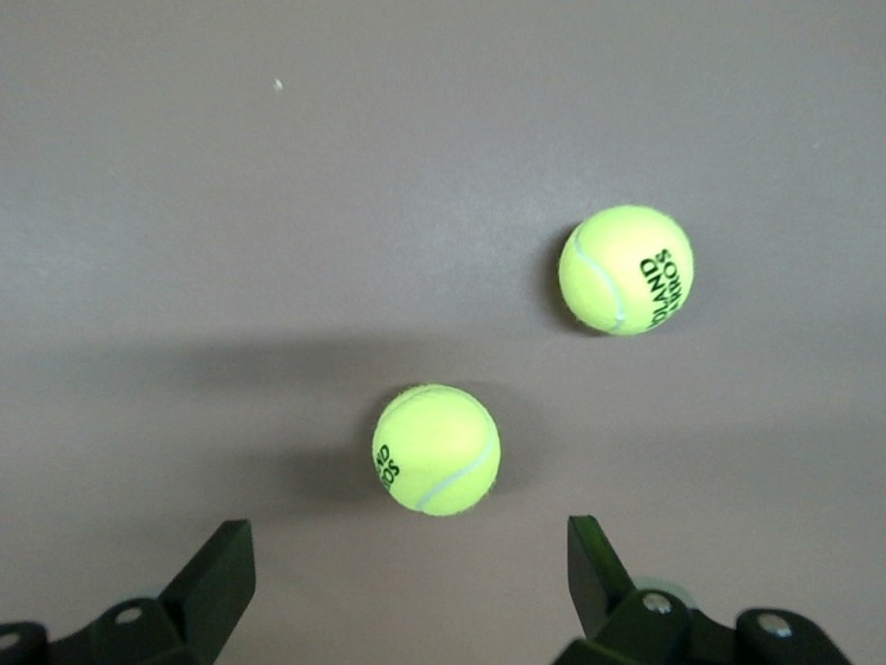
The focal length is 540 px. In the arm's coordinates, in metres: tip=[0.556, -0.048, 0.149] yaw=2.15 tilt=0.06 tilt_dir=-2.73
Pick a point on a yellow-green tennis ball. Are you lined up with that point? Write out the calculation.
Yellow-green tennis ball: at (435, 442)
Going straight down, the gripper lands at: (420, 443)
Offset right in the picture ≈ 0.007 m
Offset up in the picture ≈ 0.000 m
Picture right, in the arm's axes = (cos(yaw), sin(yaw)) = (cos(2.15), sin(2.15)) = (-0.547, 0.837)
Picture up, in the arm's axes = (-sin(yaw), cos(yaw)) = (-0.837, -0.547)
Move = offset right · picture right + offset up · picture up = 0.007 · (-0.547, 0.837) + 0.000 · (-0.837, -0.547) = (-0.004, 0.006) m
New position = tip + move = (0.556, -0.048) + (-0.004, 0.006) = (0.552, -0.042) m
Length of the move = √((-0.004)² + 0.006²) = 0.007 m
Lined up (within 0.02 m)? 0.007 < 0.02, so yes
